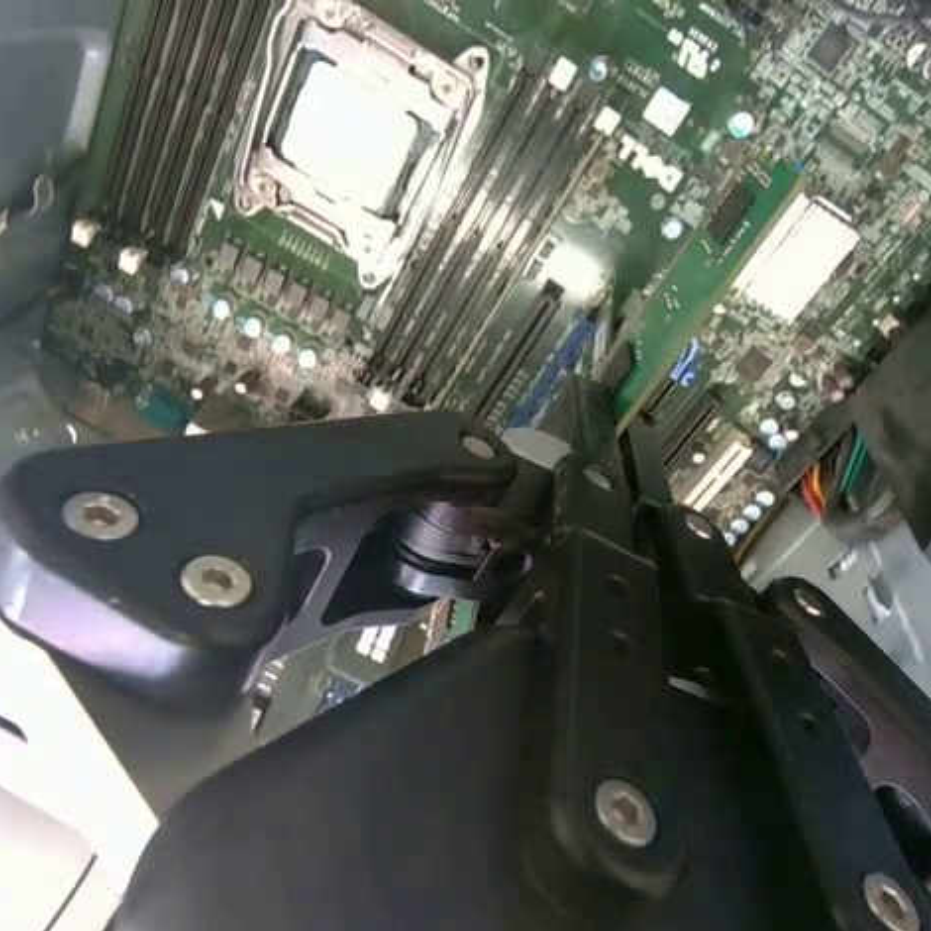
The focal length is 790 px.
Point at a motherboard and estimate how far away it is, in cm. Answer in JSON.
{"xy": [381, 206], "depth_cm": 30.5}
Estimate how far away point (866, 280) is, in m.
0.30
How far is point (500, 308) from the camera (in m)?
0.33
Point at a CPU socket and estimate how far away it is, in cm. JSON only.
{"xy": [359, 133], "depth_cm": 28.9}
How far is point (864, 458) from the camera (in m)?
0.31
